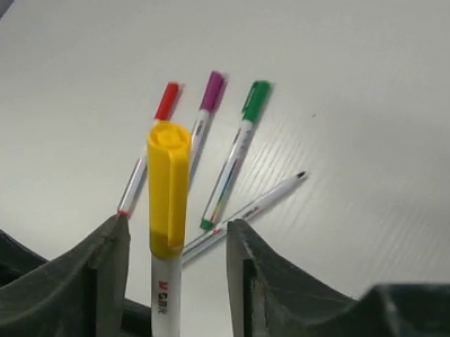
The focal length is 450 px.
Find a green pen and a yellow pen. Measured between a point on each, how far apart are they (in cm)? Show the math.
Green pen: pixel (258, 94), depth: about 38.6 cm
Yellow pen: pixel (168, 141), depth: about 12.2 cm
Difference across the image: about 8.6 cm
Depth difference = 38.6 - 12.2 = 26.4 cm
Straight-line distance = sqrt(difference across the image^2 + depth difference^2) = sqrt(8.6^2 + 26.4^2) = 27.8 cm
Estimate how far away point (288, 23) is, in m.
0.41
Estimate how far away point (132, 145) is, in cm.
43.3
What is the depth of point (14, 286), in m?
0.09
